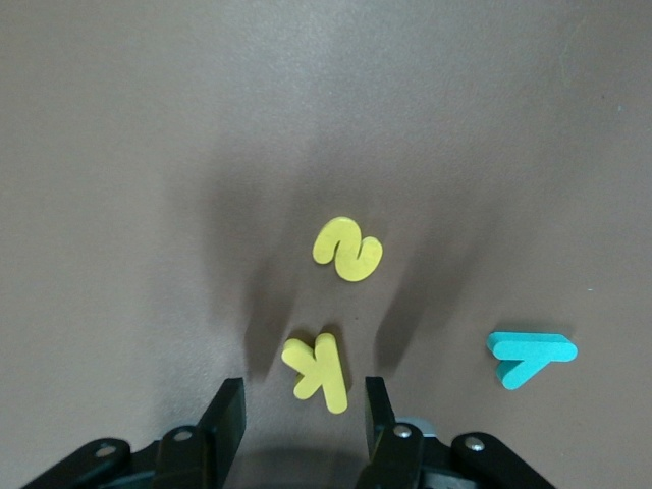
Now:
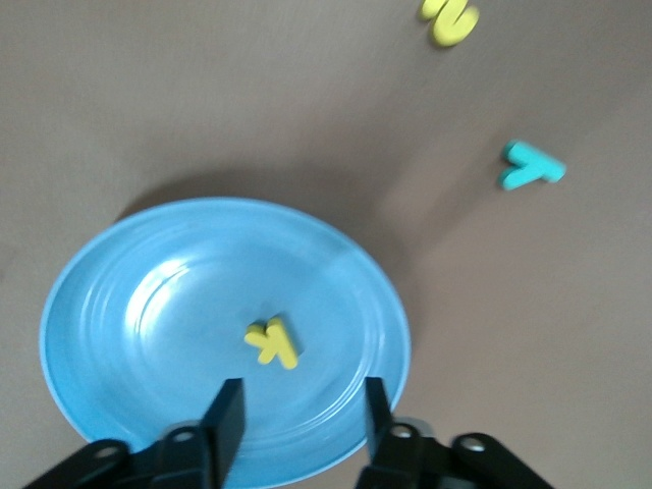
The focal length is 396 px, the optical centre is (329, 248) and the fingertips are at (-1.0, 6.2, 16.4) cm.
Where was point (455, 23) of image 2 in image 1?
[358, 258]
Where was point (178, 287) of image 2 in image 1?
out of view
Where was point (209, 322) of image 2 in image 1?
out of view
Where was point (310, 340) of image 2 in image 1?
out of view
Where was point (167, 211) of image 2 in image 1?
out of view
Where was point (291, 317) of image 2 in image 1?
out of view
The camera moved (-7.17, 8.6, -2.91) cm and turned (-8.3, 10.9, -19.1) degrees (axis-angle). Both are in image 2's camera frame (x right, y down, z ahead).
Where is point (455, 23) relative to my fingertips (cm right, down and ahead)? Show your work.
Match in image 1: (358, 258)
Lens distortion: small
Without the rotation = (358, 258) rotated by (8.3, -10.9, 19.1) degrees = (288, 198)
Disparity in y = 198 - 23 = 175 px
Pixels from centre = 198 - 248 = -50 px
Depth = (focal length * move down - pixels from centre * move ahead) / disparity = (396 * 8.6 - (-50) * (-2.91)) / 175 = (3405.6 - 145.5) / 175 = 3260.1 / 175 = 18.6 cm
Right of the camera ~ 6.0 cm
Down from the camera ~ -10.7 cm
Offset = (right, down, depth) - fingertips = (6.0, -10.7, 18.6) - (-1.0, 6.2, 16.4) = (7.0, -16.9, 2.2) cm
Between the fingers? no
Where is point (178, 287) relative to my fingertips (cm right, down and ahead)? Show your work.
Match in image 1: out of view, so can't triangulate
Estimated depth ~ 21.5 cm
Right of the camera = (x - centre x) * depth / focal length = (178 - 329) * 21.5 / 396 = -8.2 cm
Down from the camera = (y - centre y) * depth / focal length = (287 - 248) * 21.5 / 396 = 2.1 cm
Offset = (right, down, depth) - fingertips = (-8.2, 2.1, 21.5) - (-1.0, 6.2, 16.4) = (-7.2, -4.1, 5.1) cm
Between the fingers? no
